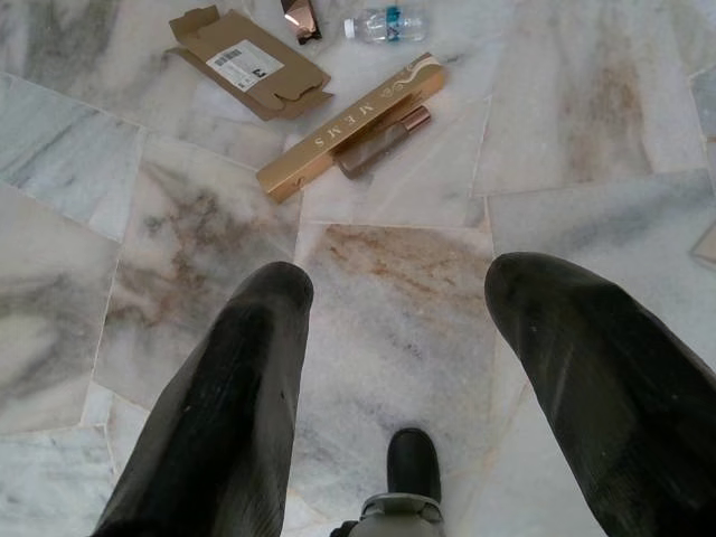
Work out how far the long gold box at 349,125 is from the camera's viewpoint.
73.7 cm.

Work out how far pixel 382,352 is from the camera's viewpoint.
70.7 cm.

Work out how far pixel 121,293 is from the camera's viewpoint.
80.8 cm.

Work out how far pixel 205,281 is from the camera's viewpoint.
78.3 cm.

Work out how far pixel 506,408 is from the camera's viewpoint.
66.2 cm.

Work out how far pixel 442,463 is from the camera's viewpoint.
66.3 cm.

